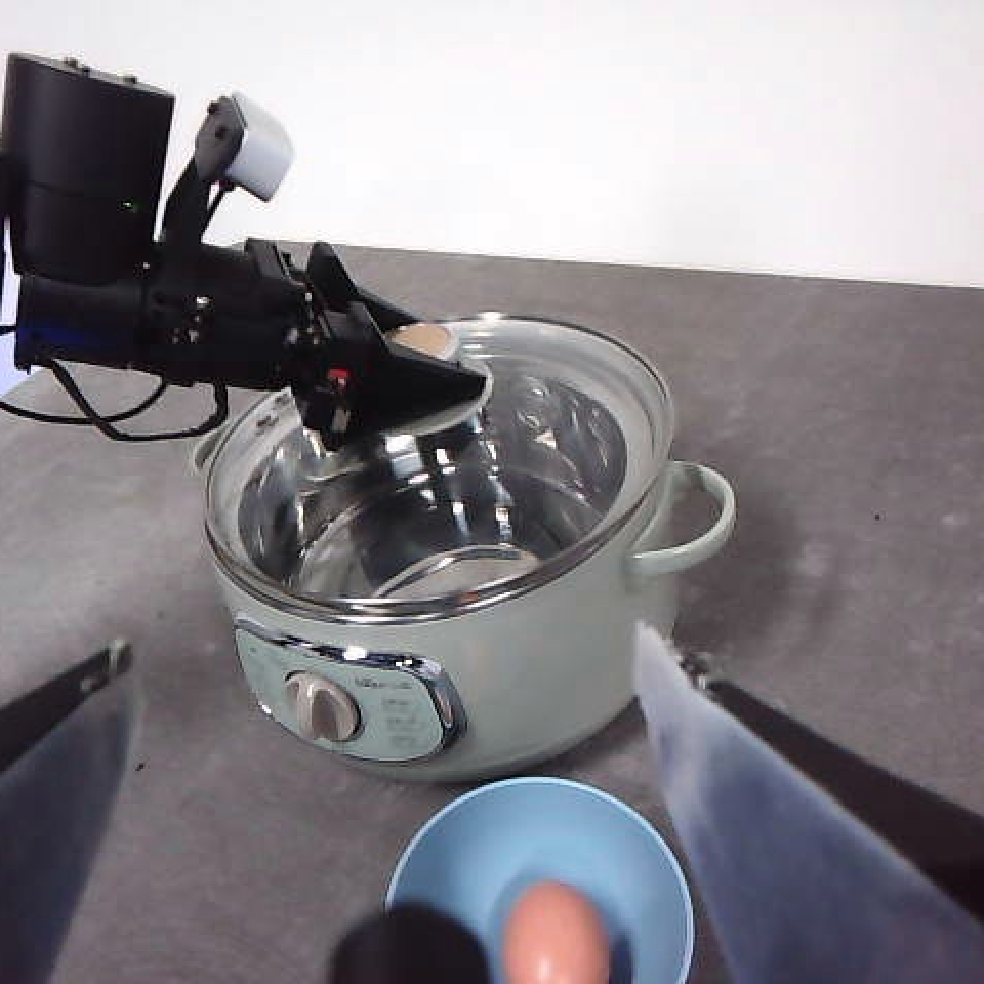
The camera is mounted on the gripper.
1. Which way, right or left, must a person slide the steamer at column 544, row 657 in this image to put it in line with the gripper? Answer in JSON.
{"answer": "left"}
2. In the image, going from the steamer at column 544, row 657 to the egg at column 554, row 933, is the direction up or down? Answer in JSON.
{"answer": "down"}
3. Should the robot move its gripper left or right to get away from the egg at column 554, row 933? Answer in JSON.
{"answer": "left"}
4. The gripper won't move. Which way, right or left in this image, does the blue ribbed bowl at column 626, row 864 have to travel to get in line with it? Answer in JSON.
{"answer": "left"}
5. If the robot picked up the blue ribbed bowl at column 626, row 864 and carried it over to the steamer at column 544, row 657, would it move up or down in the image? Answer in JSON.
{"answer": "up"}
